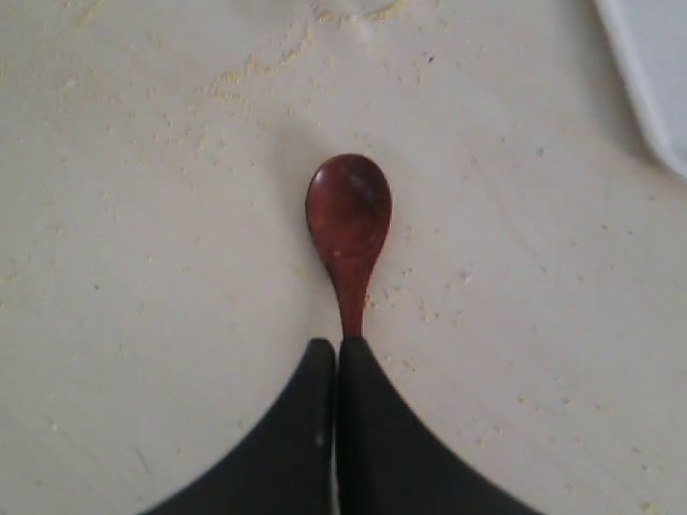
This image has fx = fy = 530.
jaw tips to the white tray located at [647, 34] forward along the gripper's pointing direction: 9 in
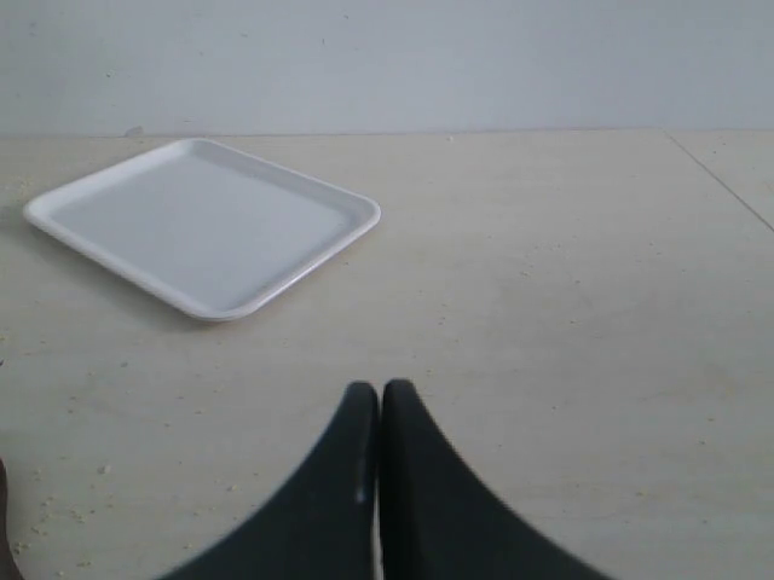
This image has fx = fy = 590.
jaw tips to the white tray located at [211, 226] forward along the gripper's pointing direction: 15 in
